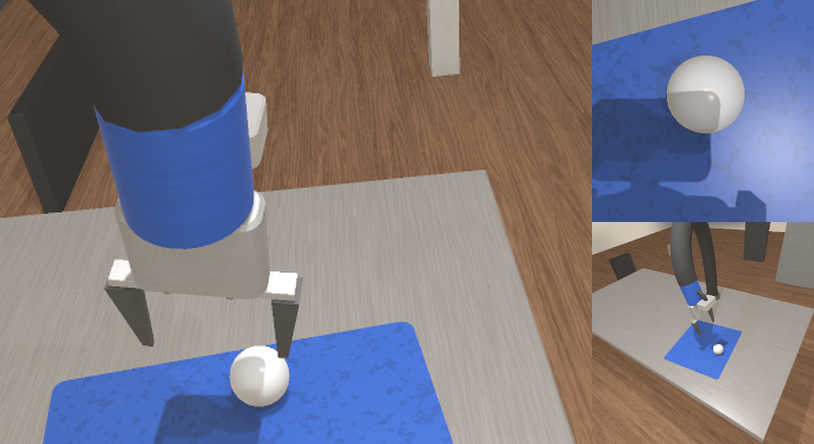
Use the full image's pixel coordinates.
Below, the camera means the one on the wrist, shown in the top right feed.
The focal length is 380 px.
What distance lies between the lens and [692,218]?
0.734ft

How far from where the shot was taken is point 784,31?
9.07 inches

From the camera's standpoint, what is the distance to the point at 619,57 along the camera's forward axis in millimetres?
235

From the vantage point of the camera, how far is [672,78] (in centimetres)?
20.0

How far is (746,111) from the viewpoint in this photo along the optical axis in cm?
22.7

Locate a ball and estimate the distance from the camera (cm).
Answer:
[705,93], 18.7 cm
